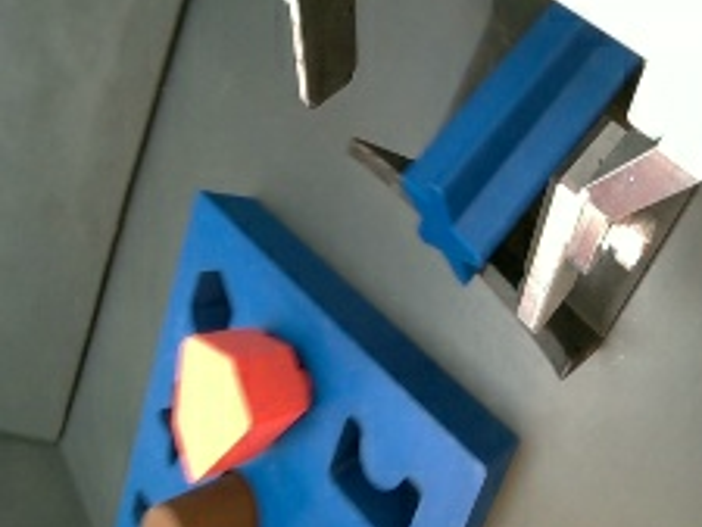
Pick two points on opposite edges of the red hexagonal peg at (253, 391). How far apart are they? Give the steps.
Actual size ≈ 6.9 cm
Edge pixels: (174, 414), (306, 376)
Size in pixels = √((306 - 174)² + (414 - 376)²) = 137 px
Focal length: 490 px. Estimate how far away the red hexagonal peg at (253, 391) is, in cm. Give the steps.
Depth = focal length × actual size / size in pixels = 490 × 6.9 / 137 = 24.7 cm
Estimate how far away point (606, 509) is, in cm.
23.6
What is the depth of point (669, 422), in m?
0.222
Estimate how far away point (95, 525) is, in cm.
48.6
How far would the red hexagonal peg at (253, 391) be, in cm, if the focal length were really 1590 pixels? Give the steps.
Depth = focal length × actual size / size in pixels = 1590 × 6.9 / 137 = 80.1 cm
